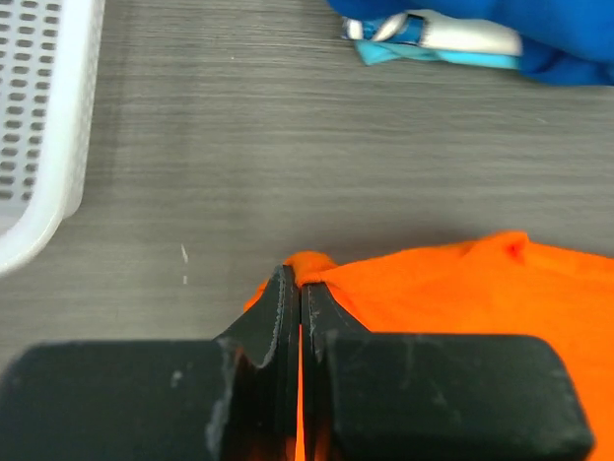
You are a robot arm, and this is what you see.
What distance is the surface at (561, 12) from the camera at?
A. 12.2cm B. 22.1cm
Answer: B. 22.1cm
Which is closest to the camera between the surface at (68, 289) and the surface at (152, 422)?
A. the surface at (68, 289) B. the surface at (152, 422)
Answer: B. the surface at (152, 422)
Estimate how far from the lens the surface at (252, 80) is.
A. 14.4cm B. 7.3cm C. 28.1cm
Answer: C. 28.1cm
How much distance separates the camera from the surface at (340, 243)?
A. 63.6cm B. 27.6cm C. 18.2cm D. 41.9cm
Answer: B. 27.6cm
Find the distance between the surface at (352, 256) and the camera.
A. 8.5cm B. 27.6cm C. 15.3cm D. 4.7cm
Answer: B. 27.6cm
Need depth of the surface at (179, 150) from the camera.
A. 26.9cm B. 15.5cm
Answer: A. 26.9cm
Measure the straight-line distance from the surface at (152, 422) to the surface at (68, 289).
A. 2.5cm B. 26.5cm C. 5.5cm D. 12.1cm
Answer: B. 26.5cm
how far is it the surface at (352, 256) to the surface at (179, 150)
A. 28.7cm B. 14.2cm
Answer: B. 14.2cm
